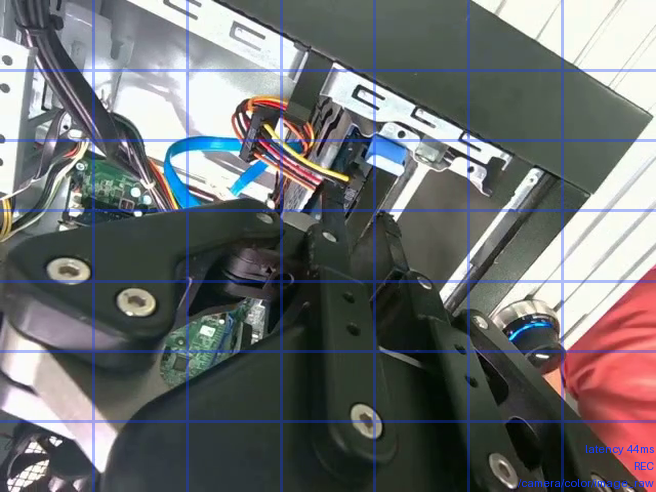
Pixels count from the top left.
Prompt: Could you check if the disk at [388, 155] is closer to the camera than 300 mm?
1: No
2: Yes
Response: 2

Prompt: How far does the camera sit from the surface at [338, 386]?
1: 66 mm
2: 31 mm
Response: 1

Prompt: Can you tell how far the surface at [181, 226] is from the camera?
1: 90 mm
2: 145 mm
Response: 1

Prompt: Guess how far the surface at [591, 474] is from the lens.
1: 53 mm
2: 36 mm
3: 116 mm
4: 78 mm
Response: 4

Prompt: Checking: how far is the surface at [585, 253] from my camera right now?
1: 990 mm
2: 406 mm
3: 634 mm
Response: 2

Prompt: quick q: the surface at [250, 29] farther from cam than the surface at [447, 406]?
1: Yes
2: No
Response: 1

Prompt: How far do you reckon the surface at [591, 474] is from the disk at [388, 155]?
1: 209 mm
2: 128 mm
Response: 2

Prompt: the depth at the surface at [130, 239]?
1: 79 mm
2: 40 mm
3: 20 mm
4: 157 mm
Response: 1

